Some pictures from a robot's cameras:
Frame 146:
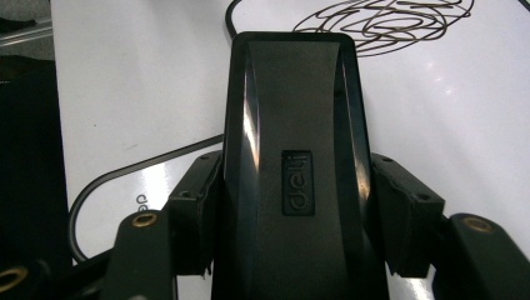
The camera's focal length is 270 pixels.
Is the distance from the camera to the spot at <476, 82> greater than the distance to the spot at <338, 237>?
Yep
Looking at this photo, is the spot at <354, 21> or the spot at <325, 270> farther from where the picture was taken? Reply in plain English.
The more distant is the spot at <354, 21>.
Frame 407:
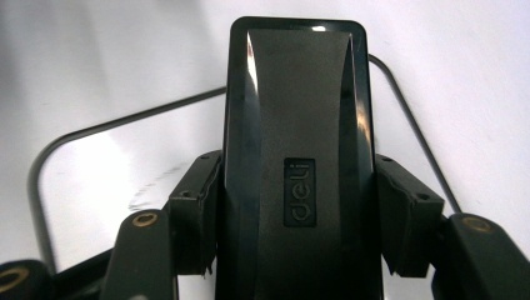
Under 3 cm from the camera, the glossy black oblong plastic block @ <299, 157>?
Nope
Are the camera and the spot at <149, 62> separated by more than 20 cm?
Nope
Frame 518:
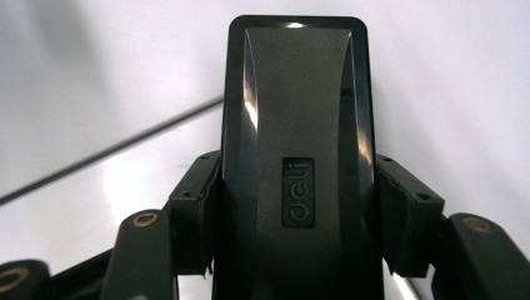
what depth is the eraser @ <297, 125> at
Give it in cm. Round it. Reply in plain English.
The depth is 8 cm.
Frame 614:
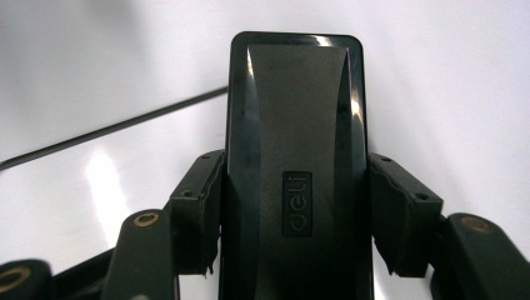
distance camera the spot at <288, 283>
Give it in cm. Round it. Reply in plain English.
Maybe 7 cm.
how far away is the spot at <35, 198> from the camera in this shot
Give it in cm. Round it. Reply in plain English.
11 cm from the camera.
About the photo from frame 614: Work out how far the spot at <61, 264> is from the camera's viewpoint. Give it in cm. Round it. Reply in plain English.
Roughly 10 cm.
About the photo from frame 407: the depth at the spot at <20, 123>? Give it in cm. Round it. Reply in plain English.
11 cm or so.
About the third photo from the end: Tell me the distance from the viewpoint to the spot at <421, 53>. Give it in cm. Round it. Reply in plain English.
14 cm, roughly.
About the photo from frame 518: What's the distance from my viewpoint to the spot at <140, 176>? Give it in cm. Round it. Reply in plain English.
11 cm from the camera.
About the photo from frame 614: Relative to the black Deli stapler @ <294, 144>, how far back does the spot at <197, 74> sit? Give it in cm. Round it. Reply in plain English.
Approximately 5 cm.
